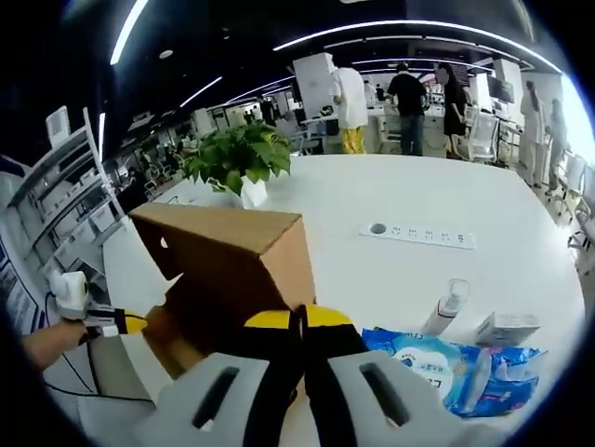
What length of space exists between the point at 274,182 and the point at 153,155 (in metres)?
5.98

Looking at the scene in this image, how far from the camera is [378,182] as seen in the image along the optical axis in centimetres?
63.9

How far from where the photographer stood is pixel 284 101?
5.09 meters

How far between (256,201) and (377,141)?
2.78m

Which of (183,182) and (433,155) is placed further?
(433,155)

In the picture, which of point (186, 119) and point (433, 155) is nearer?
point (433, 155)

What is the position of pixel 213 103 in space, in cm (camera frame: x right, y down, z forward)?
(-268.2, -369.1, 502.1)

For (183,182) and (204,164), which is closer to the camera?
(204,164)

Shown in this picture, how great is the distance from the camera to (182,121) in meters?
4.83

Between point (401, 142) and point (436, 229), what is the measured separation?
2517mm

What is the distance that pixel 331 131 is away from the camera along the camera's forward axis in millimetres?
4221

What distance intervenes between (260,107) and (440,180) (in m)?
5.99

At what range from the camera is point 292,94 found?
4.92 meters

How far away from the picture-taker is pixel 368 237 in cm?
42.9

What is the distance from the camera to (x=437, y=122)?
74.81 inches

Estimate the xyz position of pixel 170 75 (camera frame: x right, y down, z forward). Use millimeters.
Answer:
(-2724, -3086, 2655)

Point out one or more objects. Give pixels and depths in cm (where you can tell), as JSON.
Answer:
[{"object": "small white carton", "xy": [507, 328]}, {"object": "soft blue packet", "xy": [446, 368]}, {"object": "power strip", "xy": [418, 235], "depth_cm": 38.8}, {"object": "white bottle", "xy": [446, 305], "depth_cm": 16.0}]

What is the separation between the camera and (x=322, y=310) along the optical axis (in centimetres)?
10.4
